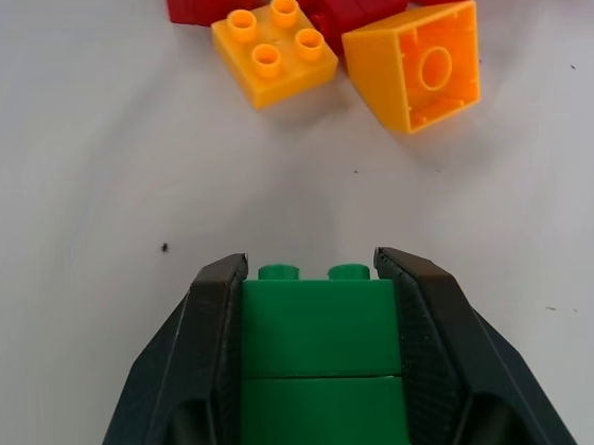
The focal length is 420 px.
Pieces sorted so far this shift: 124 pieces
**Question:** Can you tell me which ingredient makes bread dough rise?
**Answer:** Yeast

**Question:** Depth to the green block seen at (320, 373), please. Round it.
**Answer:** The image puts the green block seen at (320, 373) at a depth of 8 cm.

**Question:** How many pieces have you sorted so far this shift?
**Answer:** I have sorted 124 pieces so far this shift.

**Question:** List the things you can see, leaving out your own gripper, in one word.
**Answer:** Bricks

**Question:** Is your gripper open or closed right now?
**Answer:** Closed on something

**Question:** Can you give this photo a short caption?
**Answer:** Gripper holding green toy bricks

